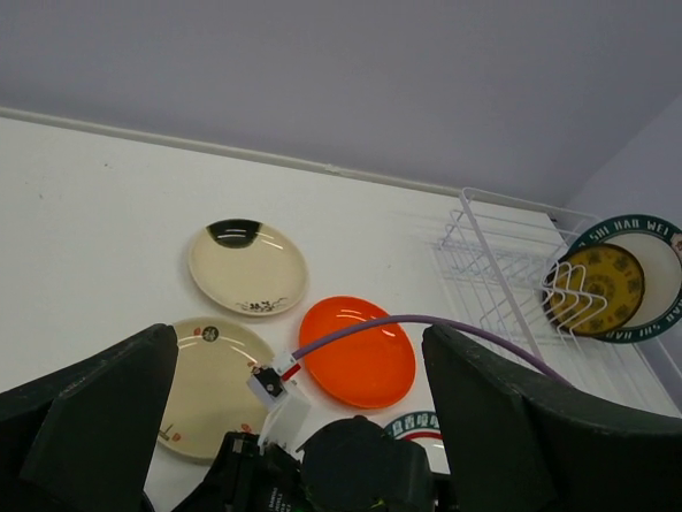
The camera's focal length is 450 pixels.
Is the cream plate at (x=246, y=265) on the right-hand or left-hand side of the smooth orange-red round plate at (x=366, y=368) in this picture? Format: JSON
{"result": "left"}

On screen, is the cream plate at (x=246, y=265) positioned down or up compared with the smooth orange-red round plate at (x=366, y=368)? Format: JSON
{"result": "up"}

